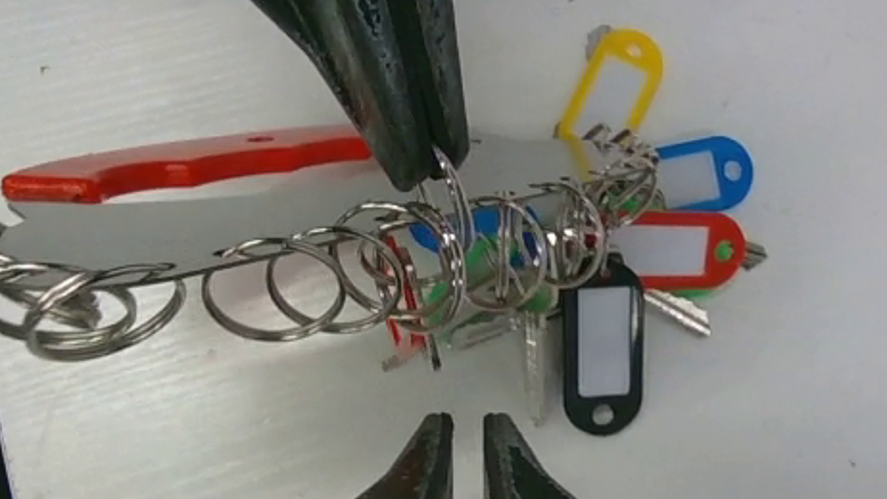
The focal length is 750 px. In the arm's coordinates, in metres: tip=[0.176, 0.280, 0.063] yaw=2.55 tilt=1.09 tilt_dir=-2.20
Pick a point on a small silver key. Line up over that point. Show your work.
Small silver key: at (684, 311)
Where the gripper would land: (453, 445)
Gap right in the image ≈ 0.064 m
Gap up in the image ≈ 0.037 m
Image right, in the arm's axes = (cos(yaw), sin(yaw)) = (cos(2.55), sin(2.55)) = (-0.830, 0.558)
Image up, in the arm's axes = (-sin(yaw), cos(yaw)) = (-0.558, -0.830)
Move = gap right · image right + gap up · image up = 0.064 · (-0.830, 0.558) + 0.037 · (-0.558, -0.830) = (-0.074, 0.005) m
Goal = tip + move = (0.176, 0.280) + (-0.074, 0.005) = (0.102, 0.285) m
Distance to move = √((-0.074)² + 0.005²) = 0.074 m
Lined up to begin with (within 0.02 m)? 0.074 ≥ 0.02, so no
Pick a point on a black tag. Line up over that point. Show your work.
Black tag: at (603, 311)
Where the gripper would land: (453, 445)
Gap right in the image ≈ 0.041 m
Gap up in the image ≈ 0.036 m
Image right, in the arm's axes = (cos(yaw), sin(yaw)) = (cos(2.55), sin(2.55)) = (-0.830, 0.558)
Image up, in the arm's axes = (-sin(yaw), cos(yaw)) = (-0.558, -0.830)
Move = gap right · image right + gap up · image up = 0.041 · (-0.830, 0.558) + 0.036 · (-0.558, -0.830) = (-0.054, -0.007) m
Goal = tip + move = (0.176, 0.280) + (-0.054, -0.007) = (0.122, 0.273) m
Distance to move = √((-0.054)² + (-0.007)²) = 0.054 m
Lined up to begin with (within 0.02 m)? 0.054 ≥ 0.02, so no
